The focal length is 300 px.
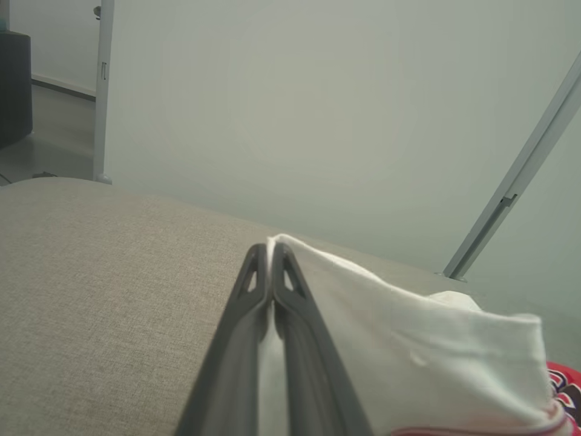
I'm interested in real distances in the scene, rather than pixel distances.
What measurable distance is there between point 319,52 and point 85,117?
2.081 metres

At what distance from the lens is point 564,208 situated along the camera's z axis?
0.775m

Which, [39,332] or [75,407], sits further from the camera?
[39,332]

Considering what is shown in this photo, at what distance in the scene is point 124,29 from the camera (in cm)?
60.9

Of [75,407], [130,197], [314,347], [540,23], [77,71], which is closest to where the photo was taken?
[314,347]

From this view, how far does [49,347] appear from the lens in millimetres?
186

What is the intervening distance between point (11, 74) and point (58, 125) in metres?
0.623

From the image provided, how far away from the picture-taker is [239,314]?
0.073 metres

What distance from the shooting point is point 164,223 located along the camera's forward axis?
0.376 meters

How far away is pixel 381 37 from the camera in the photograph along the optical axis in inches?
24.49

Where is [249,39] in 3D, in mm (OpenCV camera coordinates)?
(-86, -367, 620)

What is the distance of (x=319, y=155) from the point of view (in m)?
0.721

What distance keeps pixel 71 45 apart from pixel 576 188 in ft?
10.570

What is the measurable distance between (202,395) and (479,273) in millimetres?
984

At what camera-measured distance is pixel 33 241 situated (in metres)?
0.273

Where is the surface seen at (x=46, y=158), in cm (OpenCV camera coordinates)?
(-116.0, -28.5, 133.5)

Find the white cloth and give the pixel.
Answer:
(419, 352)

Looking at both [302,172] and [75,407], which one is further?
[302,172]
